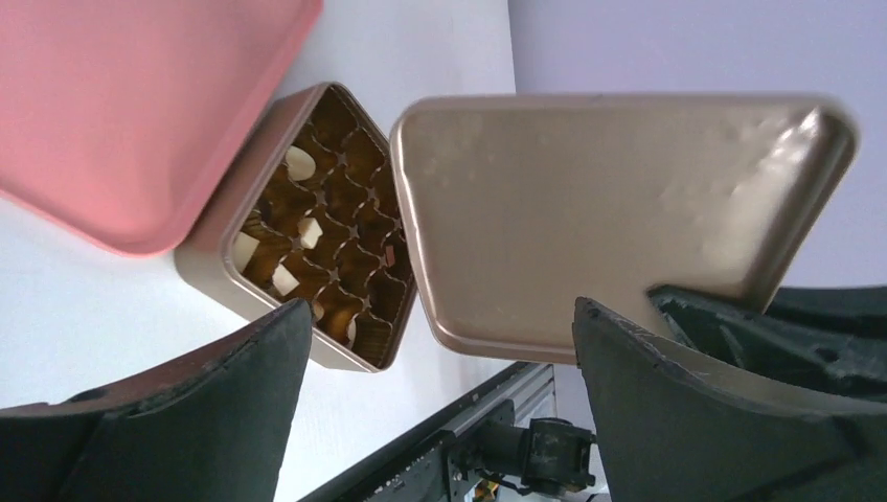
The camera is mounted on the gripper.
Of the pink tray at <136, 105> and the lid at <595, 209>, which one is closer to the gripper's fingertips?

lid

Moving the lid at <595, 209> toward the tin at <314, 226>: is that a move to the left or to the right in this view?

left

Does the tin at <314, 226> lie farther from the camera than the lid at <595, 209>, or closer to it?

farther

For moving the tin at <314, 226> to the pink tray at <136, 105>, state the direction in the image: up or down.

up

